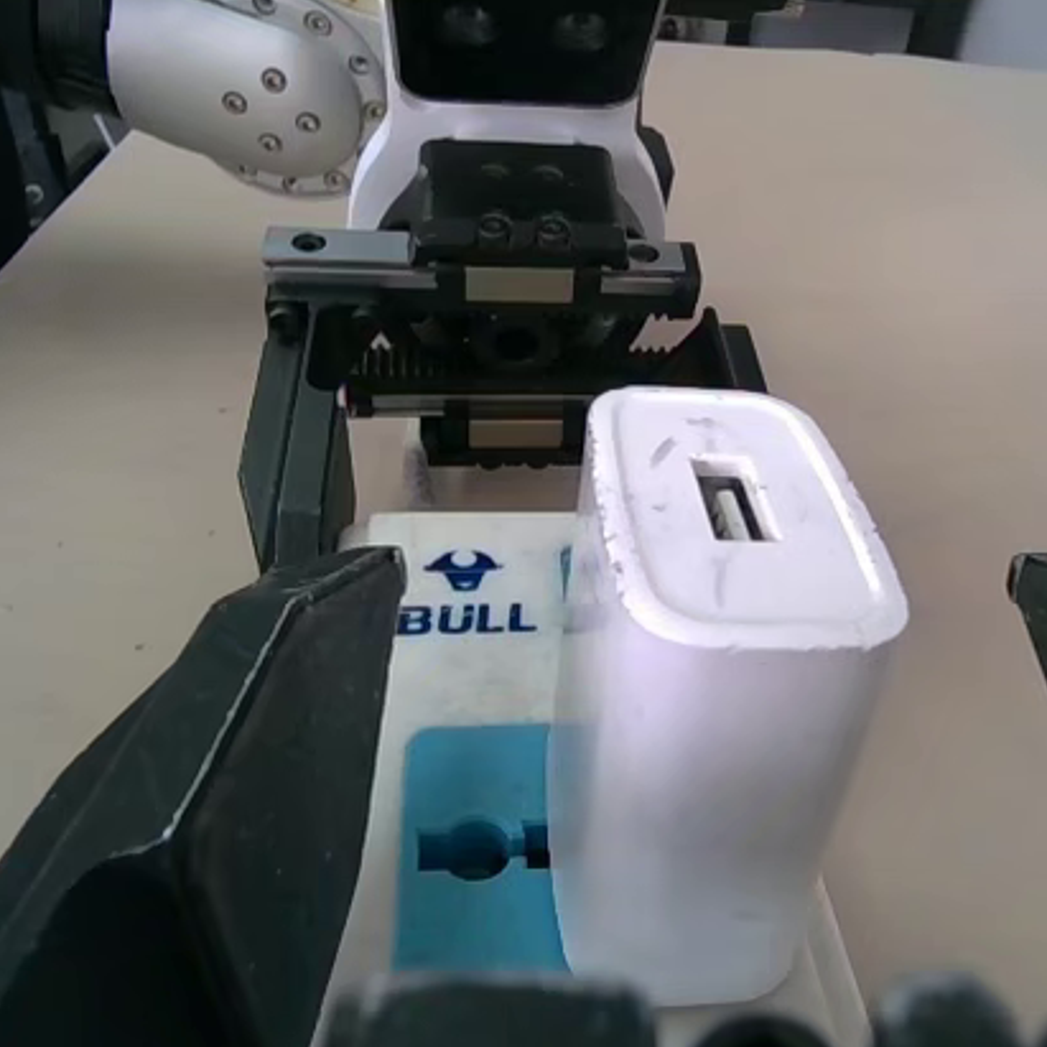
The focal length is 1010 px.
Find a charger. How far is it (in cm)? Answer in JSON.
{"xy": [722, 686], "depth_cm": 8.4}
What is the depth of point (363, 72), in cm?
25.8
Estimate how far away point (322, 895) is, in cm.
7.6
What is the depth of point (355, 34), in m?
0.252
